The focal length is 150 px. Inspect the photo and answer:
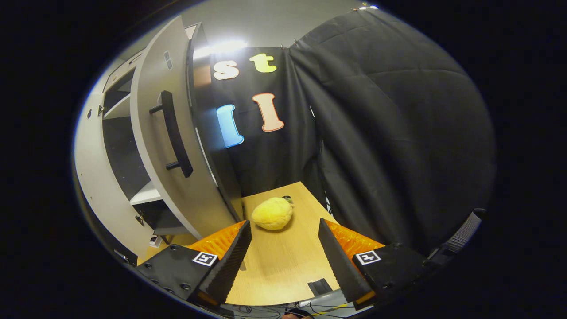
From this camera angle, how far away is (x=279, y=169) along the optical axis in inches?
38.96

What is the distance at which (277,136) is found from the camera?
37.11 inches

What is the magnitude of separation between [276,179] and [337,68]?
36.42 inches

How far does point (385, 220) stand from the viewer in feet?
1.877

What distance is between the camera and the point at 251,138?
2.836ft

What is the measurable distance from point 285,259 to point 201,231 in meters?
0.367

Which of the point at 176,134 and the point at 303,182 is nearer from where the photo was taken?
the point at 176,134

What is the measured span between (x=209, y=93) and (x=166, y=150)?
44.3 cm

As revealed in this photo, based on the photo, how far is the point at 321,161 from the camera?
1026mm

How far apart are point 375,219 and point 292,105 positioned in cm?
104.2

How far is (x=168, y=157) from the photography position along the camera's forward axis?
0.158m

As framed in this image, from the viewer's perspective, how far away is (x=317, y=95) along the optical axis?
85.4 cm

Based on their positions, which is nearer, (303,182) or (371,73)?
(371,73)

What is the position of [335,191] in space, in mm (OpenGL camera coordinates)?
(362, -229, -925)

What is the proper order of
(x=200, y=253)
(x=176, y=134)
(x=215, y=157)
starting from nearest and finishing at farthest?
(x=200, y=253), (x=176, y=134), (x=215, y=157)

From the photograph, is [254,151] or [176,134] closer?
[176,134]

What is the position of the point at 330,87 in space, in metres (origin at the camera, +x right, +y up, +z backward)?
(0.288, 0.522, -0.720)

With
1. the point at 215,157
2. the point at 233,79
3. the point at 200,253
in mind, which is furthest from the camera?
the point at 233,79

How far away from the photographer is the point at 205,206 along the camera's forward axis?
25.5cm

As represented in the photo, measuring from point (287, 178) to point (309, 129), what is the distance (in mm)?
443

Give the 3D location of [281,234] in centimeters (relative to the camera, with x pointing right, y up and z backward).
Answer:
(-1.2, -34.5, -53.2)

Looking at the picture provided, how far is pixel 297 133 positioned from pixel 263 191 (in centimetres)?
53.1

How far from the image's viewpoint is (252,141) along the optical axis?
86.8 centimetres
